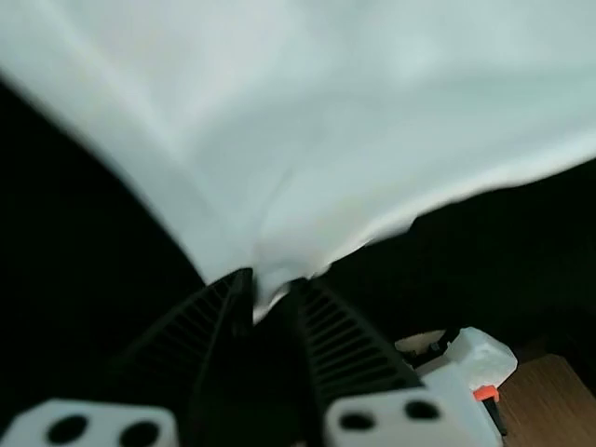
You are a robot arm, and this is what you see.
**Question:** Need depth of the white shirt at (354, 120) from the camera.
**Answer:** 14.7 cm

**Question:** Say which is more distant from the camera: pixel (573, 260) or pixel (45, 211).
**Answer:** pixel (573, 260)

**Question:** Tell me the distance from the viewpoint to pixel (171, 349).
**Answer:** 9.5 cm

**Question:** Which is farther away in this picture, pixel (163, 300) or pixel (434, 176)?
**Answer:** pixel (163, 300)

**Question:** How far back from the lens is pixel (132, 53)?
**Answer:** 13.3 cm

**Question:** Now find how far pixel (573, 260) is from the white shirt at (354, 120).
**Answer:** 12.1 cm

